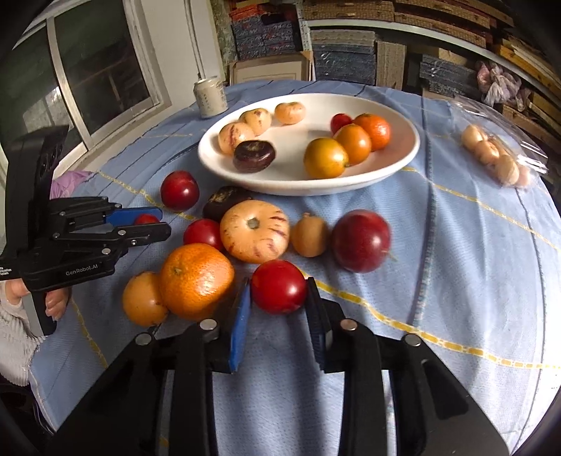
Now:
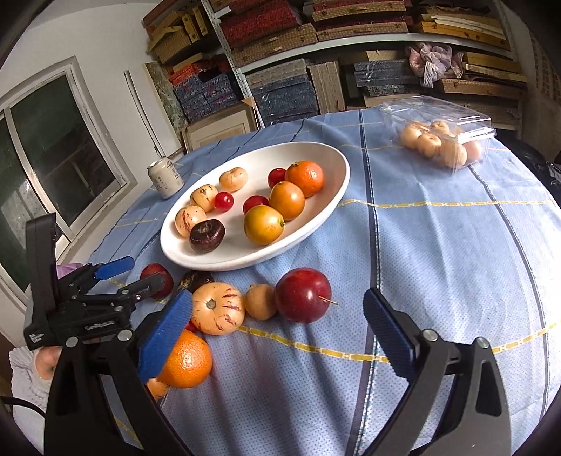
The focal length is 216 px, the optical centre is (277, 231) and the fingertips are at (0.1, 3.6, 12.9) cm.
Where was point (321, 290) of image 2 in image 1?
[386, 240]
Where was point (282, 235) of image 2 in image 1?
[342, 176]
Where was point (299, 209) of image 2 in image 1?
[364, 157]
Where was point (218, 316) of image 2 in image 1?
[260, 238]
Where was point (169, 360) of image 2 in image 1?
[186, 280]
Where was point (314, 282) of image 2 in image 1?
[382, 229]
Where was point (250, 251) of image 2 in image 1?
[301, 182]
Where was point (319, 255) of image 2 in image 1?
[375, 208]
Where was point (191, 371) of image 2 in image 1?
[210, 299]
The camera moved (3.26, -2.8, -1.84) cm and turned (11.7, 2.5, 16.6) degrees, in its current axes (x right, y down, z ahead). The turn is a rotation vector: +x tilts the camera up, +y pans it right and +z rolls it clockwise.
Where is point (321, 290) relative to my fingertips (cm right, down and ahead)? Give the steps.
Match in image 1: (386, 240)
Lens distortion: too large to triangulate
Depth: about 13.5 cm
Right of the camera: about 2.9 cm
Down from the camera: about 3.8 cm
From the fingertips = (right, down, depth) - fingertips = (2.9, 3.8, 13.5) - (0.1, 3.6, 12.9) = (2.8, 0.2, 0.6) cm
Between the fingers? maybe
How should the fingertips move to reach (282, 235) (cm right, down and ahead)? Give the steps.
Match in image 1: (342, 176)
Lens distortion: small
With the camera's turn undone = (342, 176) rotated by (-11.7, -2.5, -16.6) degrees = (318, 207)
Shift in x = 318 - 282 = 36 px
Pixels from centre = 318 - 277 = 41 px
Depth = (focal length * move right - pixels from centre * move ahead) / shift = (216 * 3.26 - 41 * (-1.84)) / 36 = (704.16 - (-75.44)) / 36 = 779.6 / 36 = 21.7 cm
Right of the camera = (x - centre x) * depth / focal length = (282 - 277) * 21.7 / 216 = 0.5 cm
Down from the camera = (y - centre y) * depth / focal length = (235 - 231) * 21.7 / 216 = 0.4 cm
From the fingertips = (right, down, depth) - fingertips = (0.5, 0.4, 21.7) - (0.1, 3.6, 12.9) = (0.4, -3.2, 8.8) cm
Between the fingers? no
